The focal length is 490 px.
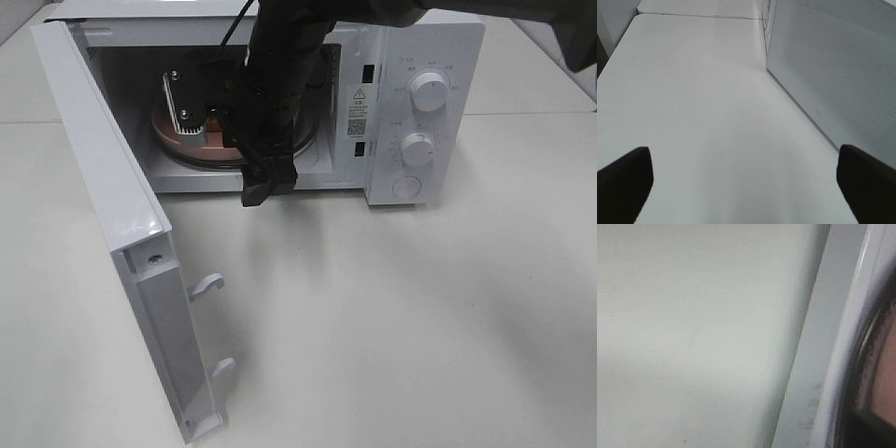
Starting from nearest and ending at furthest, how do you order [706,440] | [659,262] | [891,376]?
1. [891,376]
2. [659,262]
3. [706,440]

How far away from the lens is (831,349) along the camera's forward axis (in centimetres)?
21.1

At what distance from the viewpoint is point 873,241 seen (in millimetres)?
210

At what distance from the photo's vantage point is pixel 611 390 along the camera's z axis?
0.733ft

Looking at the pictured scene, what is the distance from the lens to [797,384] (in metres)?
0.228

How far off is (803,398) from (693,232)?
91mm

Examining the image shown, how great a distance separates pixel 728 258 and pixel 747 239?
0.045ft

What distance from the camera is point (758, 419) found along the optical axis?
255 mm

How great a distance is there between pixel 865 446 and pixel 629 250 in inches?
5.76

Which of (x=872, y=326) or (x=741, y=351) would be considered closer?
(x=872, y=326)

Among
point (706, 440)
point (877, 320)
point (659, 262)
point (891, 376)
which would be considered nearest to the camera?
point (891, 376)

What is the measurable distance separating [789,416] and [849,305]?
0.057 m

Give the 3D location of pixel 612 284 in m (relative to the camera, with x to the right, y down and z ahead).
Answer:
(-0.061, -0.023, 0.217)

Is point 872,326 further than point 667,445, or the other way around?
point 667,445

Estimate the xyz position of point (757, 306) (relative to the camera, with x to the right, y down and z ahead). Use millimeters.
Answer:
(6, -15, 247)

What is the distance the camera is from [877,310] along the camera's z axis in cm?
20.4

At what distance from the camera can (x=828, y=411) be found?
0.210 metres

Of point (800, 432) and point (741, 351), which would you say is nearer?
point (800, 432)

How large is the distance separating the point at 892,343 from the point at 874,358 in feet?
0.043

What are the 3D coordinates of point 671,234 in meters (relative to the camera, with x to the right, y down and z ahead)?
(-0.035, -0.047, 0.225)

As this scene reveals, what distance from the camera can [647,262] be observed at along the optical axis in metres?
0.222

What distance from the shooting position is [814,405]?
0.212 m

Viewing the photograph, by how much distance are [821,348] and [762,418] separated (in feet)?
0.192
